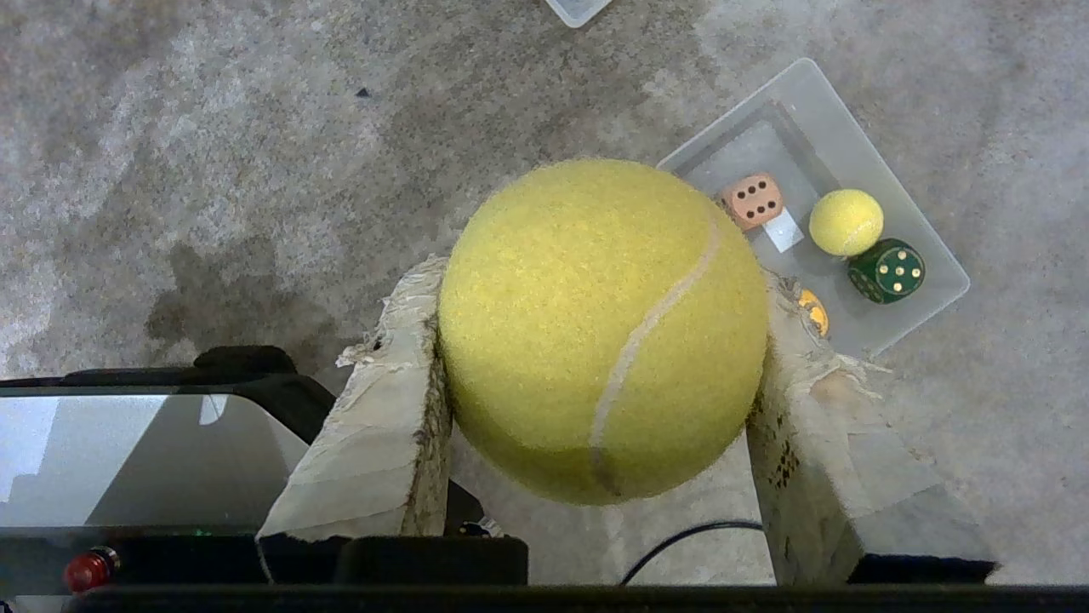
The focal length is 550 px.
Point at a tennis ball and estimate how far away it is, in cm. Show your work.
Location: (848, 218)
Opposite edges: (846, 189), (846, 255)
Apparent span = 255 - 189 = 66 px
Actual span ≈ 6.5 cm
Distance from the camera = focal length · actual span / apparent span = 550 · 6.5 / 66 = 54.2 cm
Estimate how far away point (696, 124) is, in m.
0.579
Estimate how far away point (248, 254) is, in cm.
61.2
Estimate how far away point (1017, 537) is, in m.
0.595
